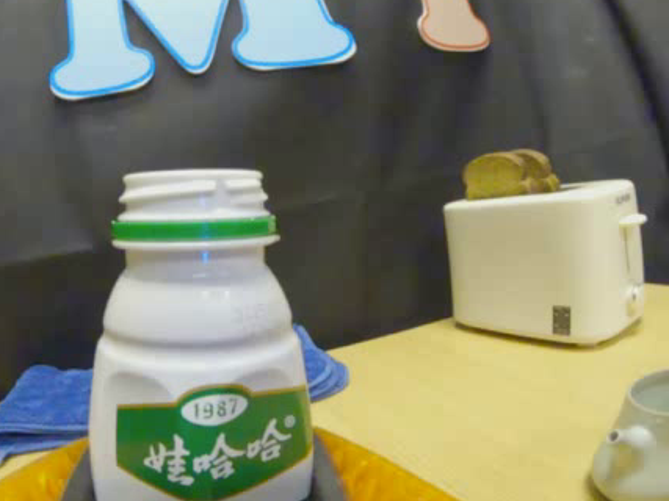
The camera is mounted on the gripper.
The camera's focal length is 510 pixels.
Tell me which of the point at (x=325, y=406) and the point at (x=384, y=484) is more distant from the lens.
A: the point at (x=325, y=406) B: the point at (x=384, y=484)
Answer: A
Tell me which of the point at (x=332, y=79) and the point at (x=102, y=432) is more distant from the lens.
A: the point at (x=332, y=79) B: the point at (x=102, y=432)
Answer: A
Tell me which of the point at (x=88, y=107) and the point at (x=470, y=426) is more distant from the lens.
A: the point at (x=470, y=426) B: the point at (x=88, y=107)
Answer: B
